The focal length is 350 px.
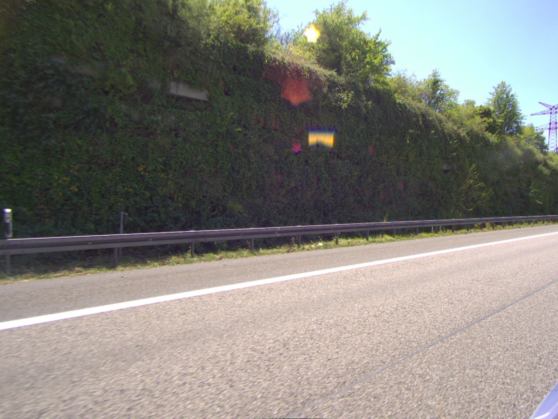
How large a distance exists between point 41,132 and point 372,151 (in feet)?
52.5

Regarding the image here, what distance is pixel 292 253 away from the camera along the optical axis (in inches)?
419

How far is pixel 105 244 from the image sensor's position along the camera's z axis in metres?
8.22

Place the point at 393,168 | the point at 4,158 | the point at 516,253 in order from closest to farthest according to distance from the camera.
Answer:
the point at 4,158
the point at 516,253
the point at 393,168

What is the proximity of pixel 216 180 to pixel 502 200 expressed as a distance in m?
29.0

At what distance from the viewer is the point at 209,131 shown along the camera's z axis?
1354 cm

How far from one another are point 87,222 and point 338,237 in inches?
338

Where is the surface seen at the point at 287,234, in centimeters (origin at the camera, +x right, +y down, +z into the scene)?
(31, 81, 1155)

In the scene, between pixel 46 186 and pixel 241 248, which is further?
pixel 241 248

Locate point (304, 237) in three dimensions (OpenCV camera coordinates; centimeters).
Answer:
(112, 114, 1470)

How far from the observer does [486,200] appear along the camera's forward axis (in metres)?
28.2

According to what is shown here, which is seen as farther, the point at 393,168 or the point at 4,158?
the point at 393,168

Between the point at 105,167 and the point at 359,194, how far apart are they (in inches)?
488

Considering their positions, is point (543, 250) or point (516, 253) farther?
point (543, 250)

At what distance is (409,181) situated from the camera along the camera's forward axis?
21.9 meters

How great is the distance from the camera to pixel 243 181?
1398cm

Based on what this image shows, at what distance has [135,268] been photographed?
8.26 m

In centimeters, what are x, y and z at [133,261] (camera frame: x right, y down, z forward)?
(-377, 130, 922)

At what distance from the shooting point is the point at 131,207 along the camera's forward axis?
36.7ft

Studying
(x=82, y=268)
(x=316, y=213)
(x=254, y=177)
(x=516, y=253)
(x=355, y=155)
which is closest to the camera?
(x=82, y=268)

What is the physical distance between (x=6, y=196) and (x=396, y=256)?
35.3 ft

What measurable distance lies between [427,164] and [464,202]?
415 cm

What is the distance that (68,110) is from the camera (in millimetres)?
10688
